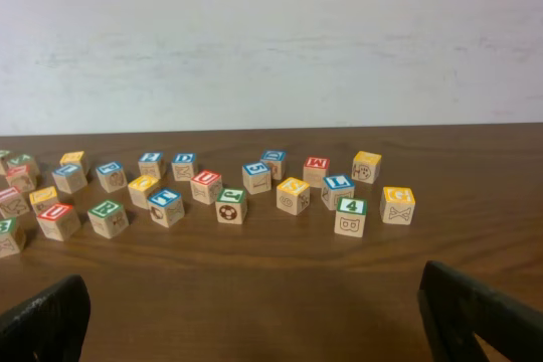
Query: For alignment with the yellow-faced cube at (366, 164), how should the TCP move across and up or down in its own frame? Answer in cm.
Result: 15.7 centimetres right; 9.0 centimetres down
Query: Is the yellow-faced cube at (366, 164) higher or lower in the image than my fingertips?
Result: higher
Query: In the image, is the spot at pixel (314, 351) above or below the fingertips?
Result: below
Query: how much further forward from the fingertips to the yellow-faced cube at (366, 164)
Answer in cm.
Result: 32.9 centimetres
